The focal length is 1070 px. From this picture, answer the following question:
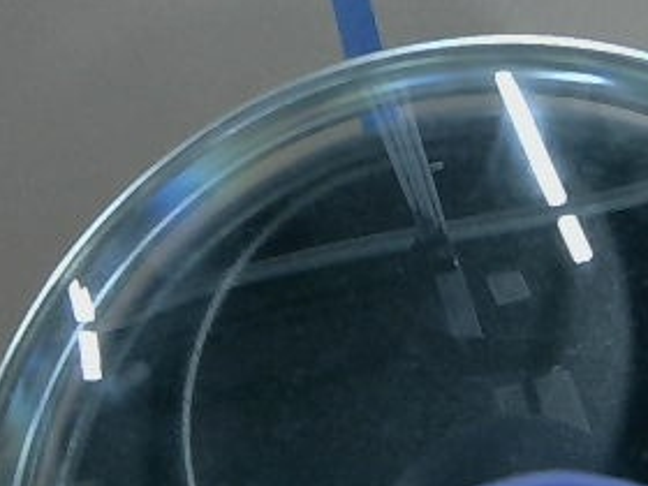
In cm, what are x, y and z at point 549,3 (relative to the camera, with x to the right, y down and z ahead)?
(5.9, -6.3, 27.4)

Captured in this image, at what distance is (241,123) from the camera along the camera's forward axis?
219mm

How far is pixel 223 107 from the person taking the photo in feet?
0.93

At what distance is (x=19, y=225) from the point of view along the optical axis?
11.37 inches

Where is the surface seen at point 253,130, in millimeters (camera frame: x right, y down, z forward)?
(-14, -23, 221)

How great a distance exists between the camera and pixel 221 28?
279 millimetres

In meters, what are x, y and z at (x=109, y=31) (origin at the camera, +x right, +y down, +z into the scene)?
(-0.055, -0.054, 0.280)

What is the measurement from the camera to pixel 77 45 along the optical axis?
0.922 ft

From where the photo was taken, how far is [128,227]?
0.22 metres

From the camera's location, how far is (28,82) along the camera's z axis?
0.28 meters

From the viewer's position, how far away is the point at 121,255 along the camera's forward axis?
8.87 inches

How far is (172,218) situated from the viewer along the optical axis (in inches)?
8.90

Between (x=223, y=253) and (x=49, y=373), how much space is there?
42 mm
